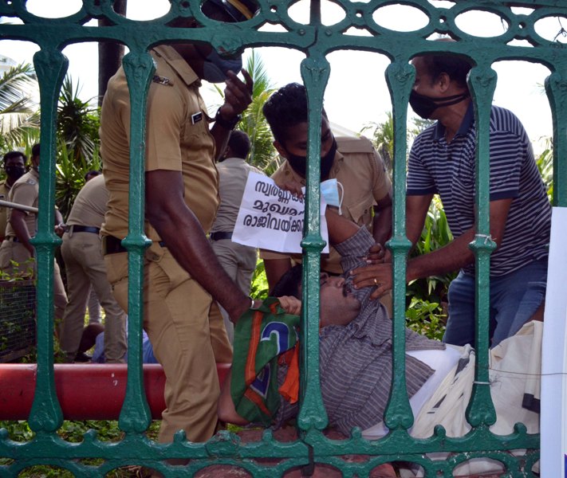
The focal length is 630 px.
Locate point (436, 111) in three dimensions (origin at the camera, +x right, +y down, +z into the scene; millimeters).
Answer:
(691, -574, 2830)

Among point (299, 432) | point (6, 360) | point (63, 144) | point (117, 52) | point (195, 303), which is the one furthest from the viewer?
point (63, 144)

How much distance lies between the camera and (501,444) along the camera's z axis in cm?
158

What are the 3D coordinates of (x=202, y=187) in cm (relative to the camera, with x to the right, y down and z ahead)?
(-34, -22, 265)

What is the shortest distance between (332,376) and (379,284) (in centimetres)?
38

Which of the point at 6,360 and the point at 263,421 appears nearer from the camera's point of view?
the point at 263,421

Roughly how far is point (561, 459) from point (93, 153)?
10.8 meters

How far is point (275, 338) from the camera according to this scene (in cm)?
186

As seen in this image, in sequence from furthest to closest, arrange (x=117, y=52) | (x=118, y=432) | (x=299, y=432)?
1. (x=117, y=52)
2. (x=118, y=432)
3. (x=299, y=432)

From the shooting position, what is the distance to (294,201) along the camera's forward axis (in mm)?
2221

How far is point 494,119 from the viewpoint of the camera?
253cm

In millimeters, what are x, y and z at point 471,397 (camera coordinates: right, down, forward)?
(479, 403, 1597)

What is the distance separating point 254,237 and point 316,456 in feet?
2.86

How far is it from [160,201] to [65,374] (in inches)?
26.2

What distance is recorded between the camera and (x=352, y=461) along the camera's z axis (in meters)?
1.59

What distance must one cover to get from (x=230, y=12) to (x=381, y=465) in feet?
5.58

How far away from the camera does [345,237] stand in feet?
7.37

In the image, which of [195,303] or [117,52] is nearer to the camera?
[195,303]

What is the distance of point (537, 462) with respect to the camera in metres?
1.62

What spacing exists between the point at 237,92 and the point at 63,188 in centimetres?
827

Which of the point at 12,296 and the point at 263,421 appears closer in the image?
the point at 263,421

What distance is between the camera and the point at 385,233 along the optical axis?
3443 millimetres

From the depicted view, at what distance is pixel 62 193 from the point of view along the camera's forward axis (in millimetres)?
10367
